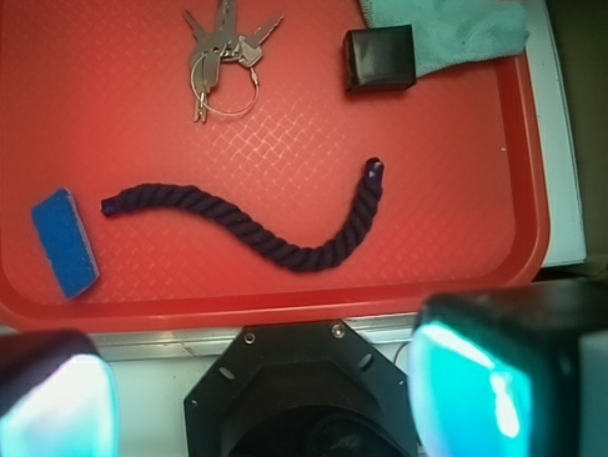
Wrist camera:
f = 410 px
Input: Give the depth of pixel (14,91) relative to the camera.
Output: 11 in, roughly.
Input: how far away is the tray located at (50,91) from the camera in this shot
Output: 11 in from the camera.
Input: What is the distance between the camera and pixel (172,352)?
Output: Depth: 11 in.
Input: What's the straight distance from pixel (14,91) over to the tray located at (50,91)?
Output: I'd say 1 in.
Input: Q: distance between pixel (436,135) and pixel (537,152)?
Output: It's about 3 in.
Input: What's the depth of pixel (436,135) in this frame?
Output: Pixel (436,135) sits about 12 in away.
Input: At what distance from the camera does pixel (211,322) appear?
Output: About 11 in from the camera.
